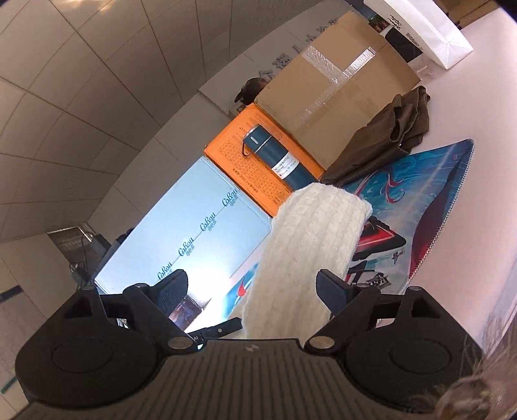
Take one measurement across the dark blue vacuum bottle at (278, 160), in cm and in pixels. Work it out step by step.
Real size: about 6.0 cm
Opposite edges: (271, 168), (288, 151)
Apparent size = sqrt((288 - 271)^2 + (168 - 151)^2) = 24 px
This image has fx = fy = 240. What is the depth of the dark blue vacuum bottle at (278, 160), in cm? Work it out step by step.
Distance = focal length * real size / apparent size = 240 * 6.0 / 24 = 60.0 cm
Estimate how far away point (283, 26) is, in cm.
387.9
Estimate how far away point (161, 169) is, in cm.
409.6
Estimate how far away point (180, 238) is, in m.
0.60
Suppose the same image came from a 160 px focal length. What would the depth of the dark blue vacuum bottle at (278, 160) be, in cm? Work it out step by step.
Distance = focal length * real size / apparent size = 160 * 6.0 / 24 = 40.0 cm
